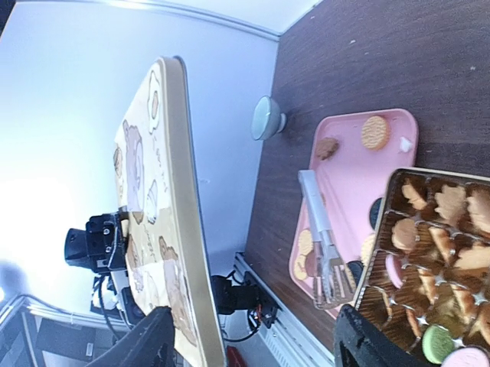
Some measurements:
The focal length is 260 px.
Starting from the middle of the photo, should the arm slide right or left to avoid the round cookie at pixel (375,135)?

left

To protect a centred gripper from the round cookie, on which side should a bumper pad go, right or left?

right

